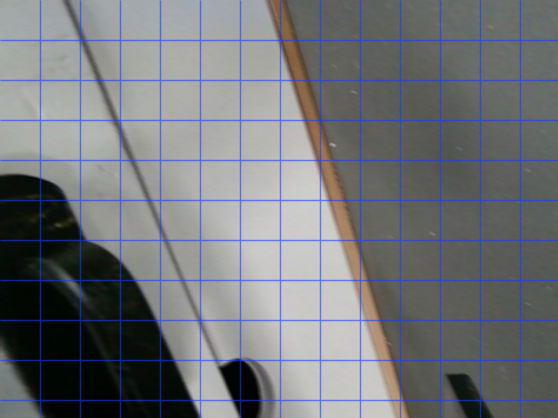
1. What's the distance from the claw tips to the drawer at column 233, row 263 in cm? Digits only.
6.3
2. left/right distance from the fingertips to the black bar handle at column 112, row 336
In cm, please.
4.5 to the left
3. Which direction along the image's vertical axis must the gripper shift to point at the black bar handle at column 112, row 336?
up
